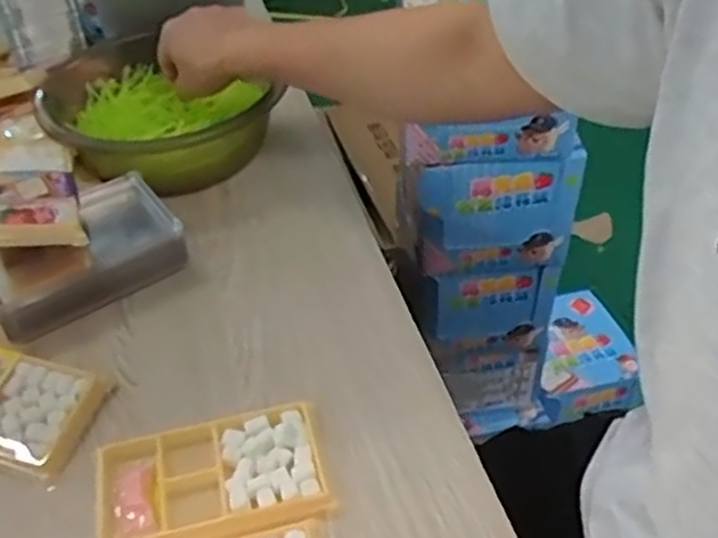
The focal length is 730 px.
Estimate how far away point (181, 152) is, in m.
0.641
